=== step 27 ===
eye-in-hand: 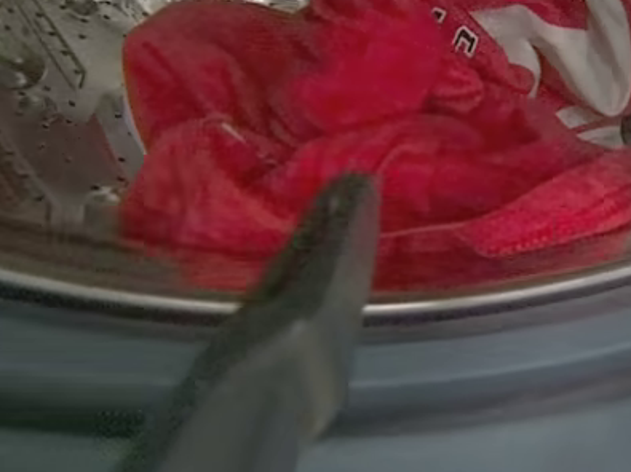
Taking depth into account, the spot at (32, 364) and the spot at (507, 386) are 0.097 m apart.
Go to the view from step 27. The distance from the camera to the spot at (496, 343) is 0.195 m.
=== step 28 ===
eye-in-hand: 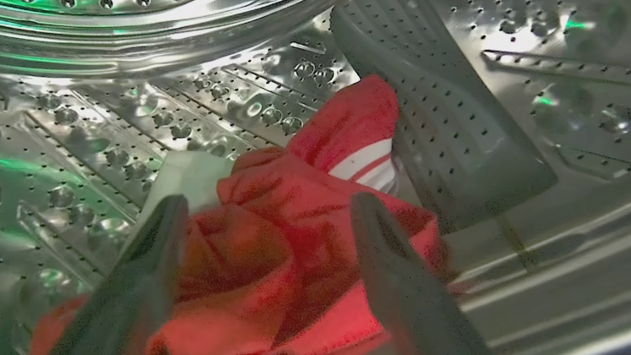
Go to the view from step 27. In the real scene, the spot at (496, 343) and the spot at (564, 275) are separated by 0.026 m, point to point.
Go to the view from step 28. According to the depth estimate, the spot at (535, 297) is 0.131 m from the camera.
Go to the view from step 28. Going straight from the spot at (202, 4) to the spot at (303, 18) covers 0.081 m.
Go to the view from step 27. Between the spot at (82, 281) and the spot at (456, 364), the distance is 0.083 m.
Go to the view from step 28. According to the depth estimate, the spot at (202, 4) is 0.324 m from the camera.
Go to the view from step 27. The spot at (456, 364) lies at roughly 0.193 m from the camera.
